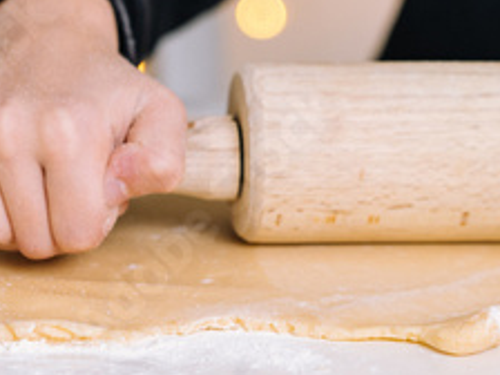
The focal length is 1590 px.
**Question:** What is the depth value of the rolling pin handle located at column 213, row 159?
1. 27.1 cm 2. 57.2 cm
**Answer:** 2.

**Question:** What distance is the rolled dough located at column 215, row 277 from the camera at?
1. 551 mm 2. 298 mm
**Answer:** 1.

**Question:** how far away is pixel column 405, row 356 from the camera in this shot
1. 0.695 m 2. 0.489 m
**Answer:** 2.

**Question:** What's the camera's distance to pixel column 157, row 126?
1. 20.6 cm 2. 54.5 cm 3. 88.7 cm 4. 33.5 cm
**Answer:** 2.

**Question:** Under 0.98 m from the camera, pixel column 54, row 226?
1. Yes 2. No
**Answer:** 1.

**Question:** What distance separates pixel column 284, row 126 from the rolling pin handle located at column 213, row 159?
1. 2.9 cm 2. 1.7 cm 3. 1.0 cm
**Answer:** 1.

